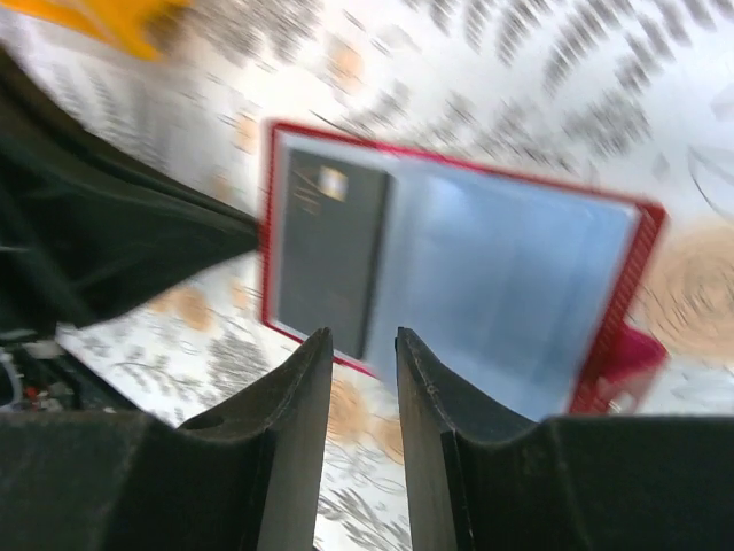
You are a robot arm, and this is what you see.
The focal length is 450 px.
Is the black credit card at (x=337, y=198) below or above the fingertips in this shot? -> The black credit card at (x=337, y=198) appears above the fingertips in the shot.
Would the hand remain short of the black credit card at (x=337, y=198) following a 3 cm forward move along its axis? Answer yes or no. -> Yes.
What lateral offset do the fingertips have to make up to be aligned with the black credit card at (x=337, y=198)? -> Should be 1.1 cm to the left.
